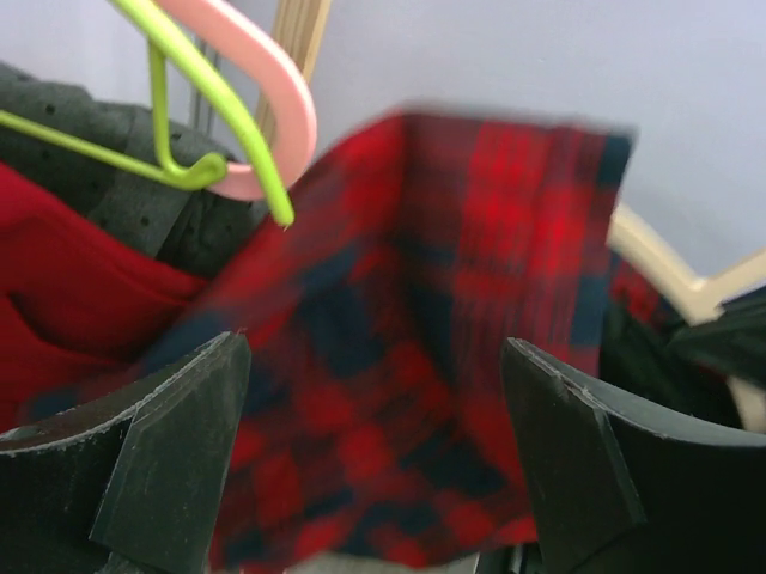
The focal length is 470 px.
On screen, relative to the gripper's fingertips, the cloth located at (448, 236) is higher.
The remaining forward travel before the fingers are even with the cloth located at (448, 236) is 97 mm.
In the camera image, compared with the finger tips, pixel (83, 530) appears lower.
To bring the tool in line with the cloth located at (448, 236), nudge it right.
